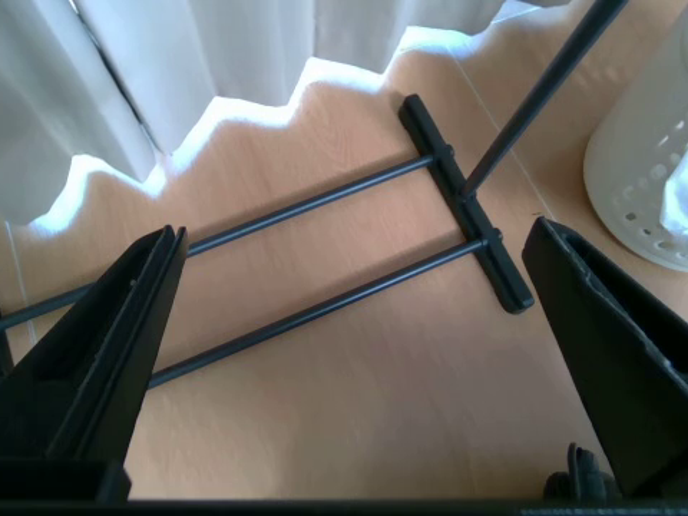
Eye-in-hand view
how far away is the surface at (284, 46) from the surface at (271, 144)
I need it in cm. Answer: 17 centimetres.
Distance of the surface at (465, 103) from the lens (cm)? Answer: 86 centimetres.
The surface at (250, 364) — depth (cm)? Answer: 69 centimetres.
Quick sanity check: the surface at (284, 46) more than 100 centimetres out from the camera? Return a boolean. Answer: False
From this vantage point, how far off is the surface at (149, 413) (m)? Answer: 0.65 metres.
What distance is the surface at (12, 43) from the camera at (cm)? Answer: 48 centimetres.
